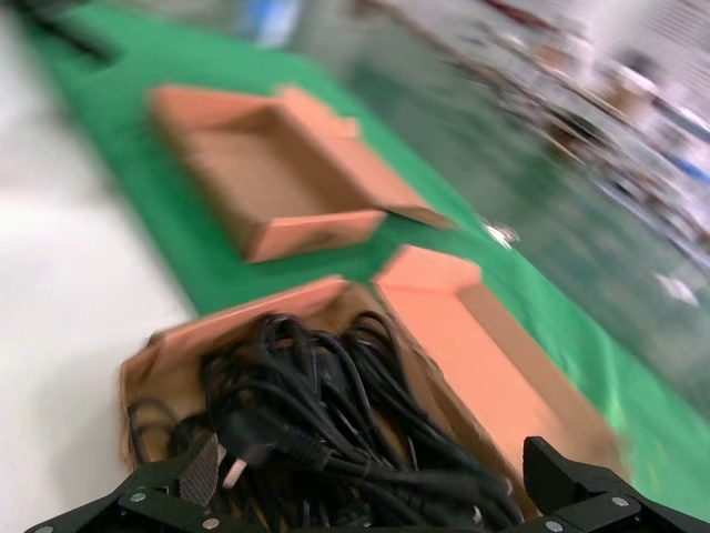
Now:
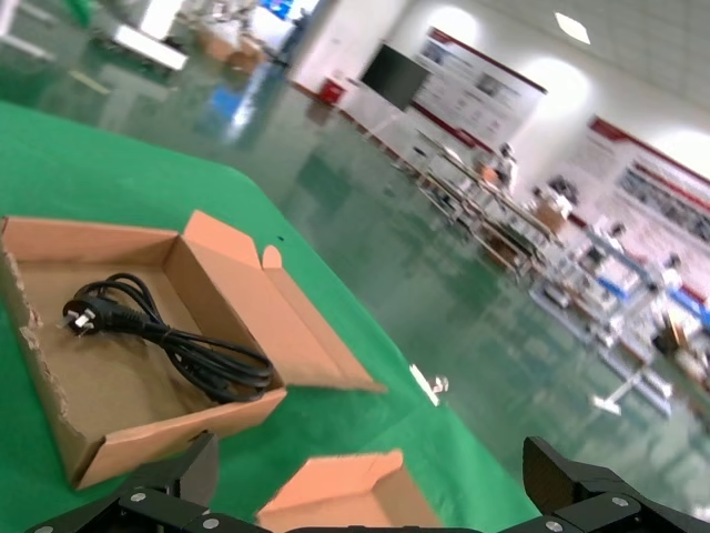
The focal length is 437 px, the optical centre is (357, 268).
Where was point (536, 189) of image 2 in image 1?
[611, 71]
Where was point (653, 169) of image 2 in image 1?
out of view
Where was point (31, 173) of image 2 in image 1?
[150, 61]
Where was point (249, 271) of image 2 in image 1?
[334, 137]
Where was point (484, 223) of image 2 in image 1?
[550, 116]
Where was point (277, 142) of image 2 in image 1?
[327, 47]
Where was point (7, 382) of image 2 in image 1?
[184, 200]
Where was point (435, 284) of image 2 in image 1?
[498, 181]
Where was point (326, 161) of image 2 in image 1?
[379, 62]
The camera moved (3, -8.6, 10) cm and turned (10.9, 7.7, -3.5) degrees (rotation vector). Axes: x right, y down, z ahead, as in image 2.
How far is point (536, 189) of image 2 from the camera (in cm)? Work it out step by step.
Match in image 1: (611, 71)
Lens distortion: small
Without the rotation = (611, 71) rotated by (-10.9, -7.7, 3.5) degrees = (533, 185)
Disparity in y = 185 - 189 = -4 px, too small to triangulate
Estimated depth ≈ 529.6 cm
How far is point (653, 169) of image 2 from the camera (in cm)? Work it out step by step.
Match in image 1: out of view, so can't triangulate
Estimated depth ≈ 479.2 cm
